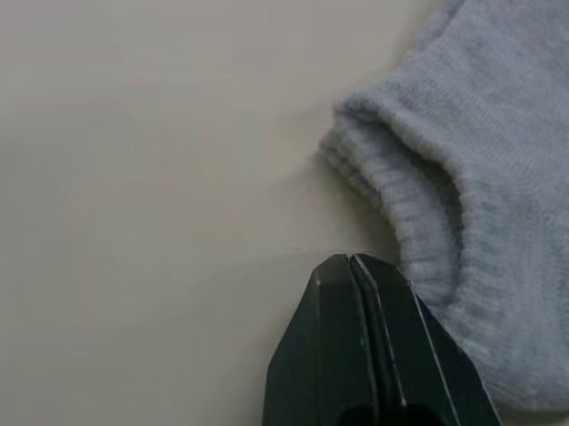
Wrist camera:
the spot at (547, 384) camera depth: 8 cm
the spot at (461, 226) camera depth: 9 cm
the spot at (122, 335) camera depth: 9 cm
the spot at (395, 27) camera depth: 14 cm
